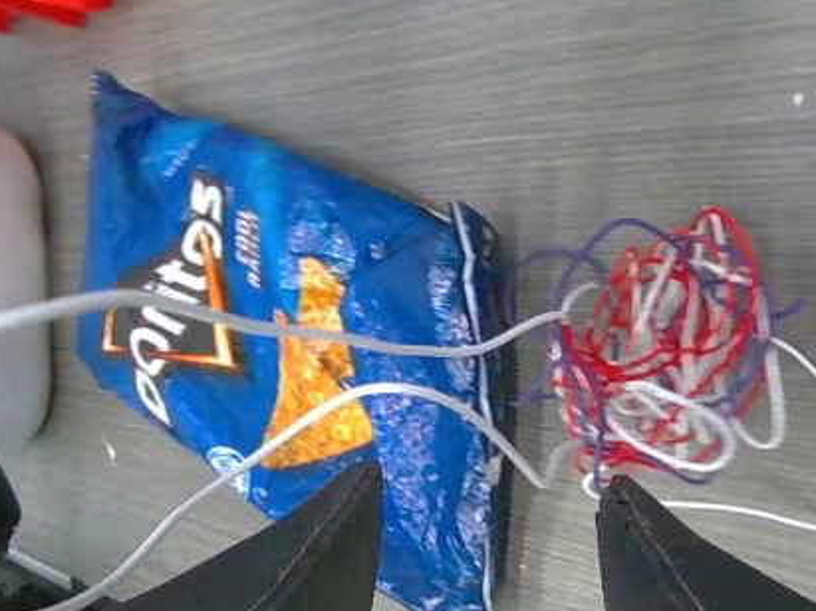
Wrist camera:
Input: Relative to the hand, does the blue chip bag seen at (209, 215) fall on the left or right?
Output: left
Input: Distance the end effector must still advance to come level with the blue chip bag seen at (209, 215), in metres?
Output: 0.230
